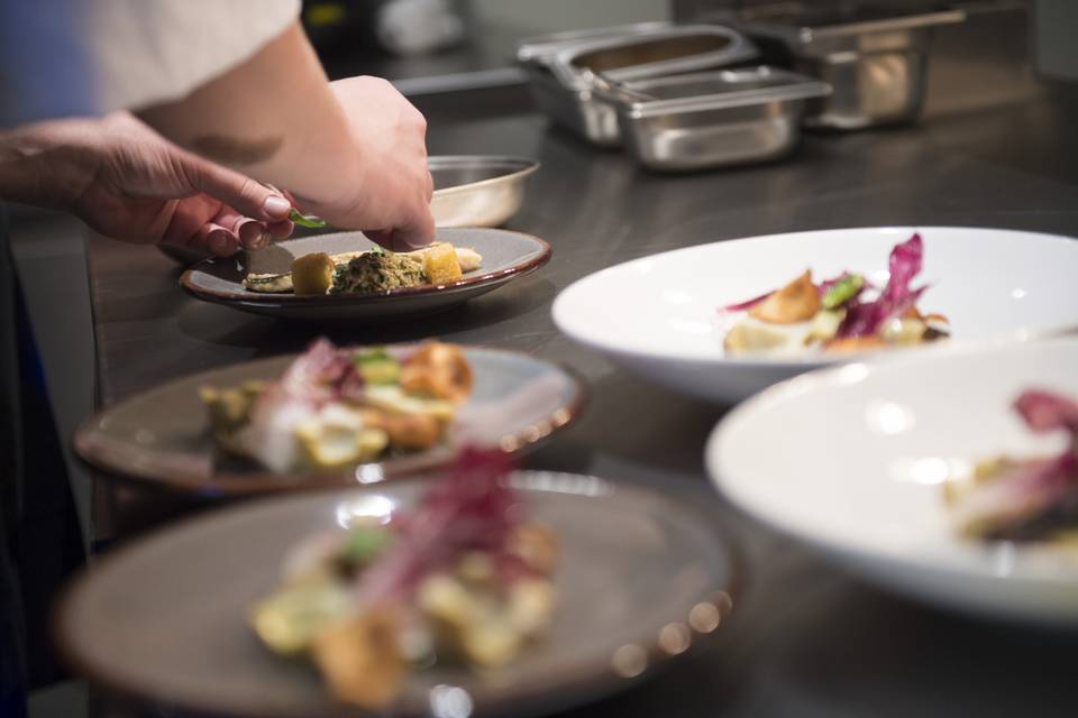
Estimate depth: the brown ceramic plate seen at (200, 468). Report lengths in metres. About 1.019 metres
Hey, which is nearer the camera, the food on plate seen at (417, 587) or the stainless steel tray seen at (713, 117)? The food on plate
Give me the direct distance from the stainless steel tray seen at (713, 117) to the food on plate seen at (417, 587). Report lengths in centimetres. About 101.2 centimetres
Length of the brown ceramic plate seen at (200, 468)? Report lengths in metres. About 0.258 metres
